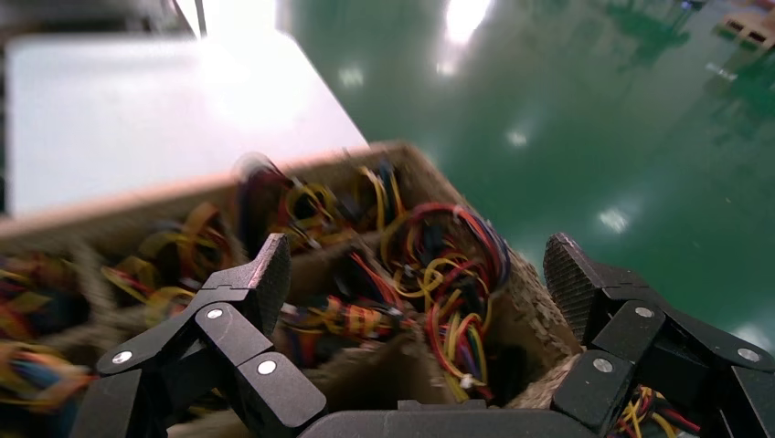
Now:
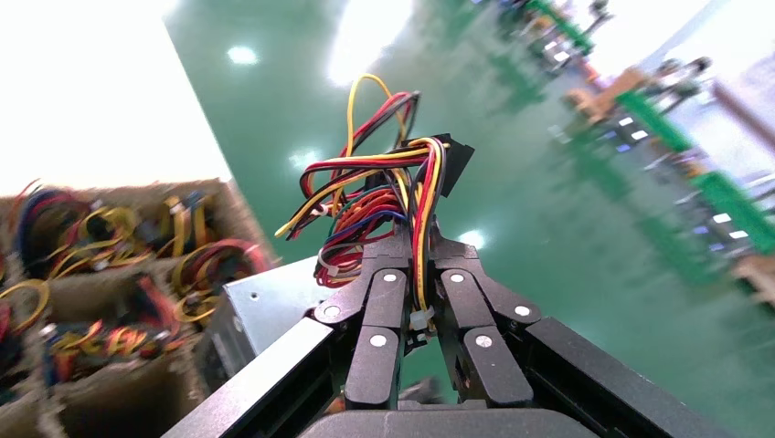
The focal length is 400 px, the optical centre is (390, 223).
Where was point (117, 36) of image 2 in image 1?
[259, 57]
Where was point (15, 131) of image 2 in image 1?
[199, 153]
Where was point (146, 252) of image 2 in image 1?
[347, 227]
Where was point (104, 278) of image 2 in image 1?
[320, 255]
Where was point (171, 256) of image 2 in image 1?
[376, 229]
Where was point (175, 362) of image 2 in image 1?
[407, 345]
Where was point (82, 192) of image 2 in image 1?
[283, 173]
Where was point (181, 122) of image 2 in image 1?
[327, 122]
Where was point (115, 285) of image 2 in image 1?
[331, 262]
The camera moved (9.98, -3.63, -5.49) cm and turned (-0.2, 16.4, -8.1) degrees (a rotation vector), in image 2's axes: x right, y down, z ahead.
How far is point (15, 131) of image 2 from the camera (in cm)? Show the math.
In image 1: (199, 153)
Lens distortion: small
Without the rotation = (199, 153) rotated by (0.2, -16.4, 8.1) degrees = (47, 96)
Parallax in y = 96 - 131 = -35 px
Pixels from centre = 96 - 223 = -127 px
Depth = (focal length · move down - pixels from centre · move ahead) / parallax = (400 · (-3.63) - (-127) · (-5.49)) / (-35) = (-1452 - 697.23) / (-35) = -2149.23 / (-35) = 61.4 cm
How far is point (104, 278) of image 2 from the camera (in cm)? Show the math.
In image 1: (320, 255)
Lens distortion: small
Without the rotation = (320, 255) rotated by (0.2, -16.4, 8.1) degrees = (188, 237)
Parallax in x = 188 - 104 = 84 px
Pixels from centre = 188 - 390 = -202 px
Depth = (focal length · move right - pixels from centre · move ahead) / parallax = (400 · 9.98 - (-202) · (-5.49)) / 84 = (3992 - 1108.98) / 84 = 2883.02 / 84 = 34.3 cm
